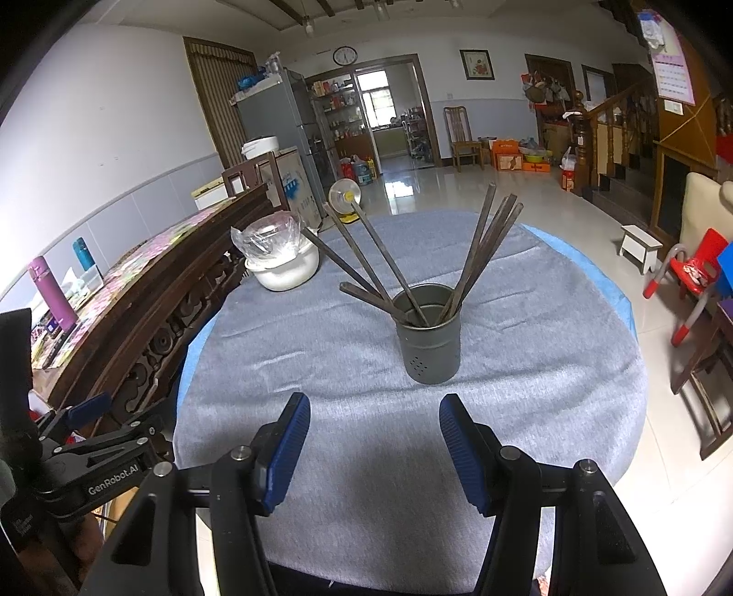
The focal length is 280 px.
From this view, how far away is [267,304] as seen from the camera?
22.90 inches

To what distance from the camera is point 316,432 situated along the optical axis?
0.320 meters

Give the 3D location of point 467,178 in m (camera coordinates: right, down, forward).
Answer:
(1.282, -1.923, 3.221)

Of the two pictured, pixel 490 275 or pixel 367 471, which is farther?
pixel 490 275

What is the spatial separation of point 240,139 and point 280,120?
445 millimetres

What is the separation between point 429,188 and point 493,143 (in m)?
1.448

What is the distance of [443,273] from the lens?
513 mm

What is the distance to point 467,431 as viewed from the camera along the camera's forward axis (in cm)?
9.5

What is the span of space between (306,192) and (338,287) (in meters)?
2.174

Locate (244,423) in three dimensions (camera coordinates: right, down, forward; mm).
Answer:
(-177, 140, 349)

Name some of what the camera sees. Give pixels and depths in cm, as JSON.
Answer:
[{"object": "bowl", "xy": [284, 271], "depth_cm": 56.3}, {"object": "utensils", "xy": [485, 256], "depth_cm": 24.0}, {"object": "holder", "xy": [428, 334], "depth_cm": 28.1}, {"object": "sideboard", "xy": [151, 312], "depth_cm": 44.6}]

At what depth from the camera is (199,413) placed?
14.79 inches

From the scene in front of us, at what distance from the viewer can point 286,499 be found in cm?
25.3

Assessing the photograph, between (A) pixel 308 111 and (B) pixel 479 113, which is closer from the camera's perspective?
(A) pixel 308 111

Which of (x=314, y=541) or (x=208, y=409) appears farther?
(x=208, y=409)

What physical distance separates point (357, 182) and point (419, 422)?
4.114 meters

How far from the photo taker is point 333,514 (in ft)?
0.769

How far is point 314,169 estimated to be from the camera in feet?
8.258
